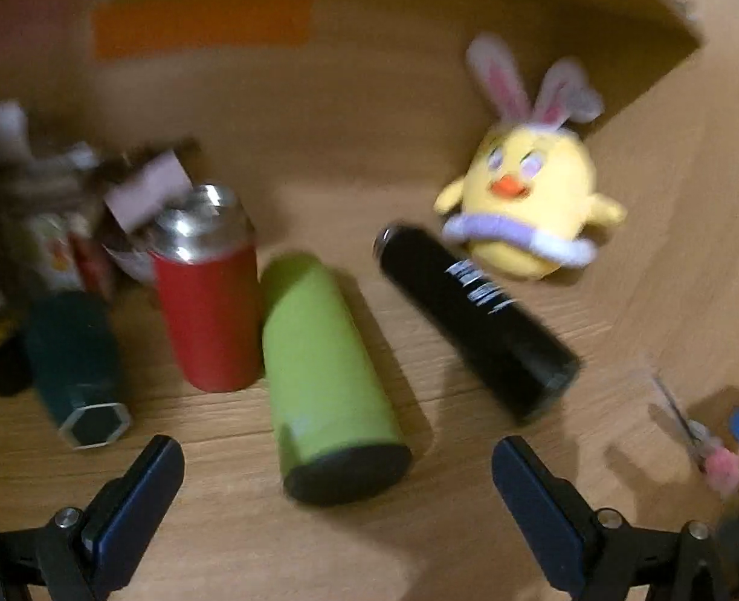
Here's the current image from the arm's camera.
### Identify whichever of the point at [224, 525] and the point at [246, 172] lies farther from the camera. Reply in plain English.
The point at [246, 172] lies farther out.

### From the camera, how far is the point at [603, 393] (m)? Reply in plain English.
The depth is 0.290 m.

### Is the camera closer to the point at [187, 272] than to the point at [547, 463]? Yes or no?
yes

